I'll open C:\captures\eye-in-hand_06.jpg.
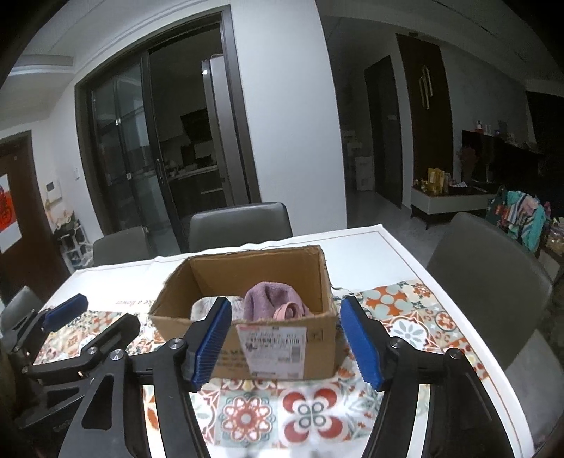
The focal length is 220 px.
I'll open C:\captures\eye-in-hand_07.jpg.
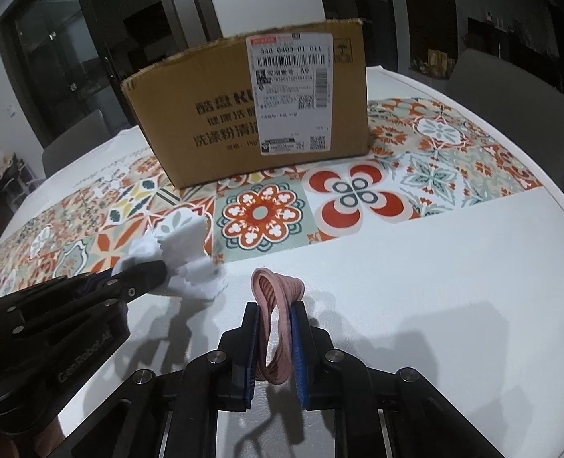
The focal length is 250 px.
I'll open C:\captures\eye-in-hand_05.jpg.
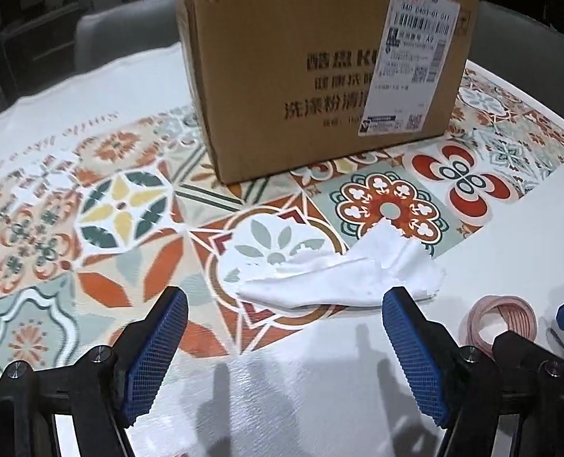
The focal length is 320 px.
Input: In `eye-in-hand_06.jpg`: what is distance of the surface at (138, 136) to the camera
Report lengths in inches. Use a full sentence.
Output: The surface at (138, 136) lies at roughly 50.4 inches from the camera.
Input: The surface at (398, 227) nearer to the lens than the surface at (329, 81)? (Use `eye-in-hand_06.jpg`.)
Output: Nope
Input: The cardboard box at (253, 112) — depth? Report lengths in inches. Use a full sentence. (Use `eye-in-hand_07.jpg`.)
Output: The distance between the lens and the cardboard box at (253, 112) is 8.5 inches.
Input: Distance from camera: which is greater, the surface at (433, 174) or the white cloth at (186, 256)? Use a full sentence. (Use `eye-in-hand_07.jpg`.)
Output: Of the surface at (433, 174) and the white cloth at (186, 256), the one sitting further away is the surface at (433, 174).
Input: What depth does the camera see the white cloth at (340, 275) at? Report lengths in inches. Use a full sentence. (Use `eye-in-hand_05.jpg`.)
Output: From the look of it, the white cloth at (340, 275) is 6.8 inches from the camera.
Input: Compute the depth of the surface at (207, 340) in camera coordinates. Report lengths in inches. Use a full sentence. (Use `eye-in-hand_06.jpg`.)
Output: The camera sees the surface at (207, 340) at a depth of 3.3 inches.
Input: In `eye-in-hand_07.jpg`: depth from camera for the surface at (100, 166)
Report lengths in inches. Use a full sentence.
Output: From the lens, the surface at (100, 166) is about 17.7 inches away.
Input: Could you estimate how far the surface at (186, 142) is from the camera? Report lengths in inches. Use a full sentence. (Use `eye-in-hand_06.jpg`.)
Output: From the lens, the surface at (186, 142) is about 124.0 inches away.
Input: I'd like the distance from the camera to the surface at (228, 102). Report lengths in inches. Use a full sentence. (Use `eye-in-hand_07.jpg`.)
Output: Seen from the camera, the surface at (228, 102) lies at a depth of 8.0 inches.
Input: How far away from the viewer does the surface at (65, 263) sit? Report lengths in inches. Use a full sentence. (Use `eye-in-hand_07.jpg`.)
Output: The picture puts the surface at (65, 263) at a depth of 9.5 inches.
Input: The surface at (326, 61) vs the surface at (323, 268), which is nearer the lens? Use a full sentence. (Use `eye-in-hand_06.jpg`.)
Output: Between the surface at (326, 61) and the surface at (323, 268), the one that comes first in depth is the surface at (323, 268).
